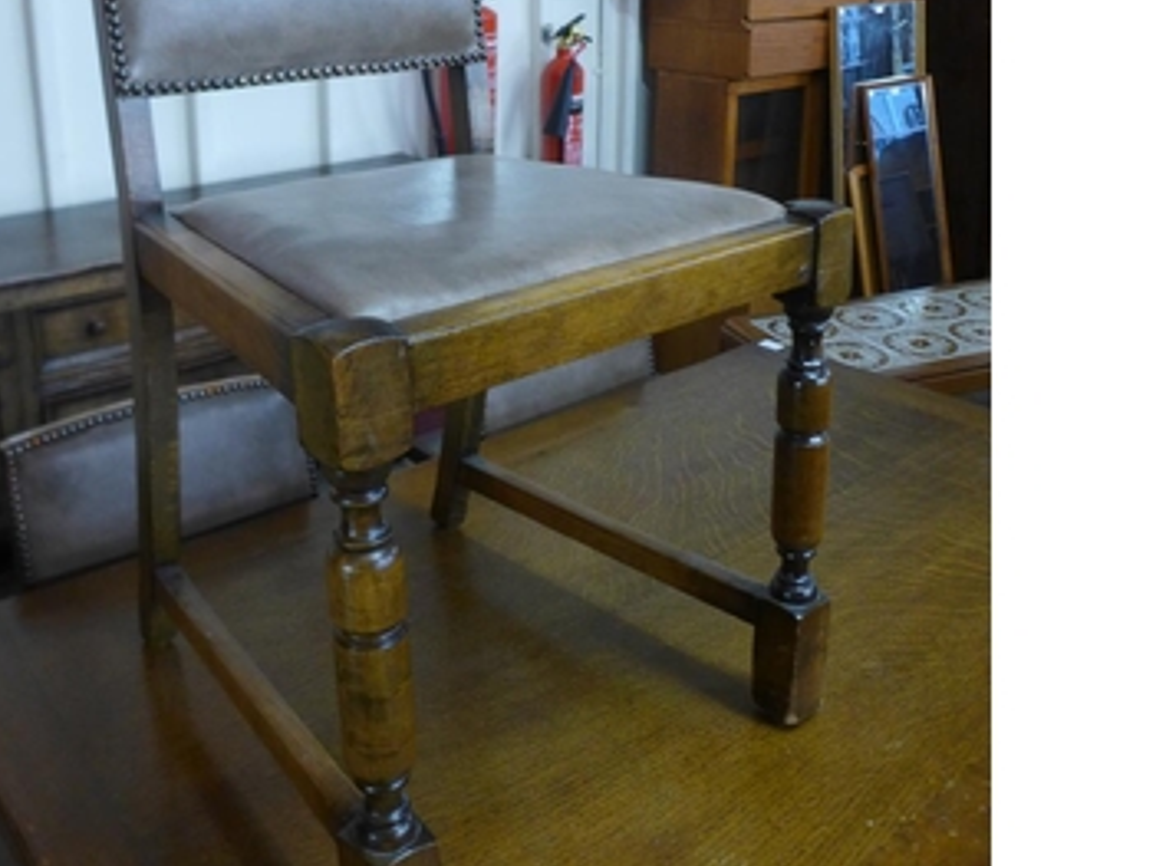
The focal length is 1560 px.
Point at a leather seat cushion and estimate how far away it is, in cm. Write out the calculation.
Position in the image: (459, 228)
Edge pixels: (182, 222), (782, 209)
Size in pixels = sqrt((782 - 182)^2 + (222 - 209)^2) = 600 px
Real size: about 39.7 cm
Depth = focal length * real size / size in pixels = 1560 * 39.7 / 600 = 103.2 cm
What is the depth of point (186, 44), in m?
1.117
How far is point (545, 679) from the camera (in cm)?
115.5
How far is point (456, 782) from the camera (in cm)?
105.6
